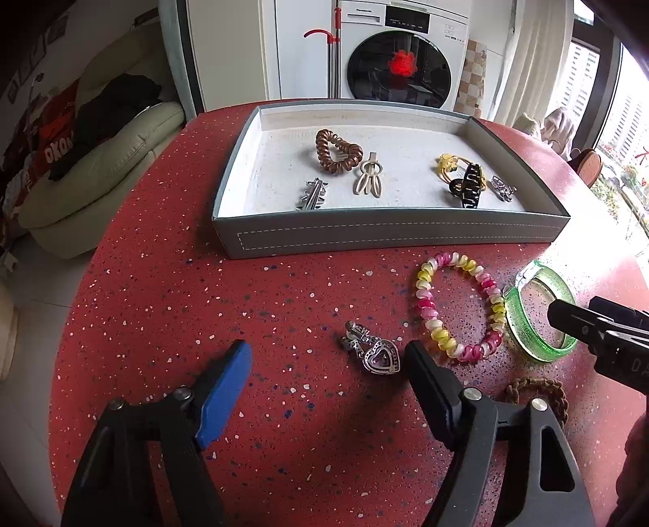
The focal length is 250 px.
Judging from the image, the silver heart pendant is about thirty-three millimetres long.
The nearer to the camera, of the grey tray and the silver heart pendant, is the silver heart pendant.
